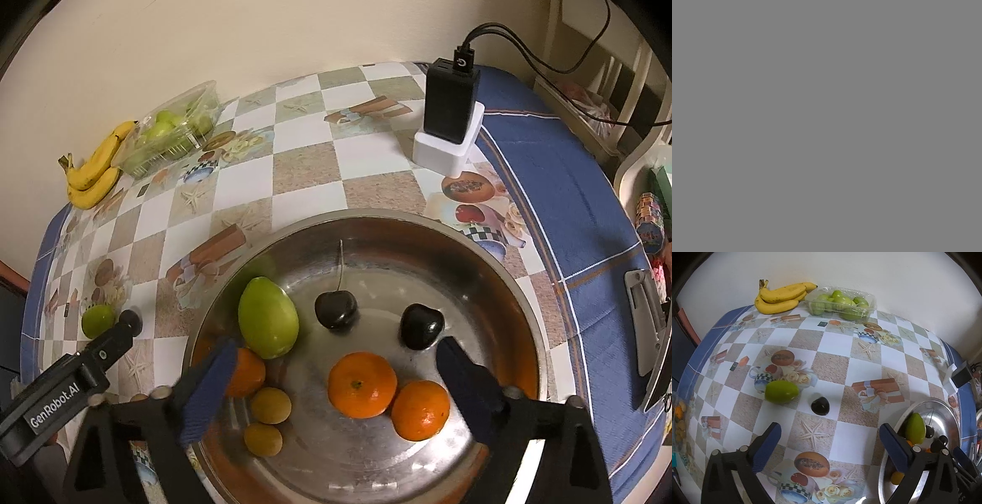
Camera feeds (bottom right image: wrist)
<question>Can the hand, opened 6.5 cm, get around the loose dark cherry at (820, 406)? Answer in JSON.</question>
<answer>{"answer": true}</answer>
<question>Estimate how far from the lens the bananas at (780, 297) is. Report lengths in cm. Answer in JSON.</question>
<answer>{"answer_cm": 26.0}</answer>
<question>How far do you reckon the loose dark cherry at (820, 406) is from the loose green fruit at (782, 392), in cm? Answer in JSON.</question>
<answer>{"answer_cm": 5.9}</answer>
